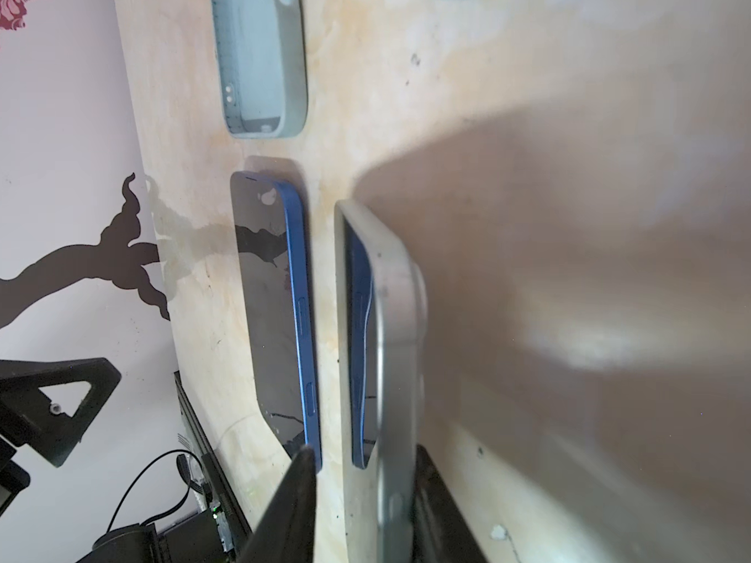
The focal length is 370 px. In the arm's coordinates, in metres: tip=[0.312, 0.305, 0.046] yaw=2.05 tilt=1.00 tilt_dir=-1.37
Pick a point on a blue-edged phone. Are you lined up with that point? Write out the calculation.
Blue-edged phone: pixel (296, 308)
Where the gripper would land if it went straight down: (439, 420)
Offset right in the image ~ -0.073 m
Offset up in the image ~ 0.013 m
Image right, in the arm's axes = (cos(yaw), sin(yaw)) = (cos(2.05), sin(2.05)) = (-0.461, 0.887)
Image up, in the arm's axes = (-sin(yaw), cos(yaw)) = (-0.887, -0.461)
Move = offset right * image right + offset up * image up = -0.073 * (-0.461, 0.887) + 0.013 * (-0.887, -0.461) = (0.022, -0.071) m
New position = tip + move = (0.312, 0.305) + (0.022, -0.071) = (0.334, 0.234) m
Length of the move = sqrt(0.022**2 + (-0.071)**2) = 0.074 m
Lined up (within 0.02 m)? 0.074 >= 0.02, so no
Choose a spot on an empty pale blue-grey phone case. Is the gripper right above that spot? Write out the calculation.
Empty pale blue-grey phone case: pixel (259, 37)
Where the gripper would land if it went straight down: (439, 420)
Offset right in the image ~ -0.102 m
Offset up in the image ~ 0.120 m
Image right, in the arm's axes = (cos(yaw), sin(yaw)) = (cos(2.05), sin(2.05)) = (-0.461, 0.887)
Image up, in the arm's axes = (-sin(yaw), cos(yaw)) = (-0.887, -0.461)
Move = offset right * image right + offset up * image up = -0.102 * (-0.461, 0.887) + 0.120 * (-0.887, -0.461) = (-0.059, -0.146) m
New position = tip + move = (0.312, 0.305) + (-0.059, -0.146) = (0.253, 0.159) m
Length of the move = sqrt((-0.059)**2 + (-0.146)**2) = 0.157 m
Lined up (within 0.02 m)? 0.157 >= 0.02, so no
